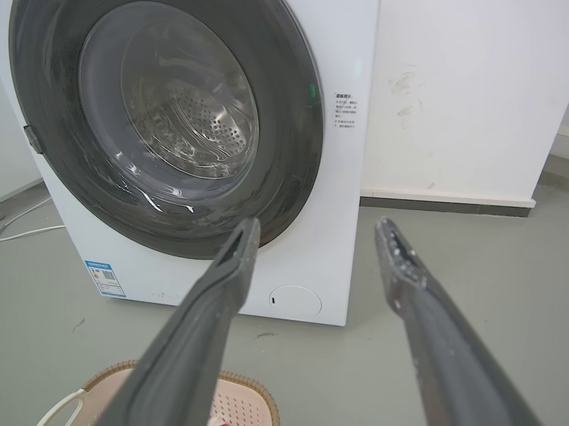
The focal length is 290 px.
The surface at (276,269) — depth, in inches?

23.2 inches

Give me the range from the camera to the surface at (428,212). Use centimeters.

109.4 centimeters

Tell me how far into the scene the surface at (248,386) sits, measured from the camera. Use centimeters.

42.9 centimeters

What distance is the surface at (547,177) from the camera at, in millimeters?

1250 millimeters

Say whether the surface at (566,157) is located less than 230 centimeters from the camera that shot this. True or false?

true

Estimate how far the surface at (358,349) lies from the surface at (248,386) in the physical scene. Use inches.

11.8 inches

